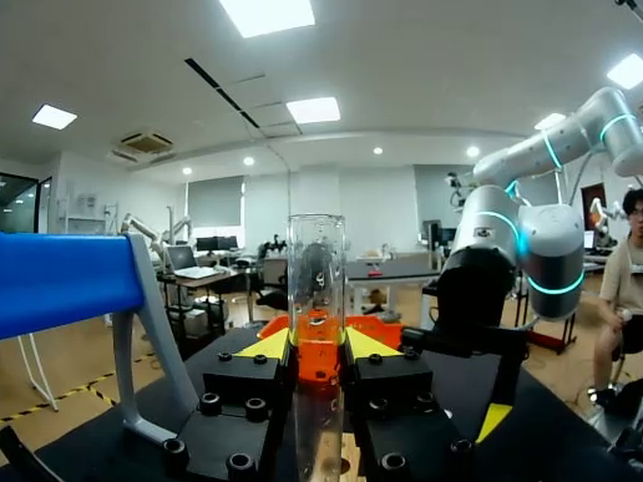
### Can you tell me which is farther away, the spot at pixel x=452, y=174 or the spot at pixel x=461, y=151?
The spot at pixel x=461, y=151

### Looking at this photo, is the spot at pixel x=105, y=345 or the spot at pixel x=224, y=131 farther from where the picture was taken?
The spot at pixel x=224, y=131

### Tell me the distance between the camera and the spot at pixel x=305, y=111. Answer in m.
3.0 meters

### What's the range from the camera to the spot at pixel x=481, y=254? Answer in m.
0.2 meters

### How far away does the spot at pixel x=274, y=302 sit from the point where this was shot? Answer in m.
2.2 meters

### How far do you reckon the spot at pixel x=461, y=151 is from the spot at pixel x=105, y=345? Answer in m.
5.9 meters

